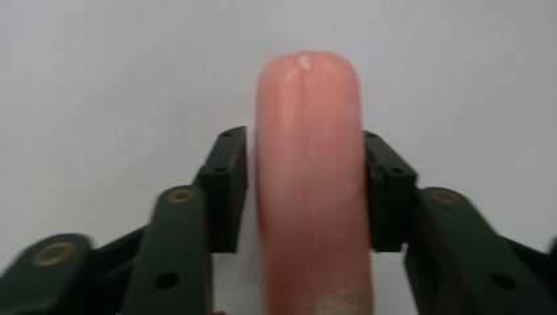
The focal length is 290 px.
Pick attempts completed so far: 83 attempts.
Tell me how far into the scene point (318, 196) sits, measured from the camera. [millimetres] Answer in a sentence.

From the viewpoint of this photo, point (318, 196) is 78 mm away.

Please report the distance between the lens and point (457, 131). [millimetres] Tell me briefly.

The depth of point (457, 131) is 137 mm.

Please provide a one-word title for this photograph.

Grasp

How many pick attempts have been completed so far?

A total of 83 attempts have been completed so far.

What's the distance to the pink sausage at pixel (309, 177) from the camera position, in millimetres? Answer in a sentence.

The pink sausage at pixel (309, 177) appears at a camera distance of 79 mm.

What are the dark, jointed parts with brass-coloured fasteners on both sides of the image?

Gripper fingers

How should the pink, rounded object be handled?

Gently, without squeezing too hard

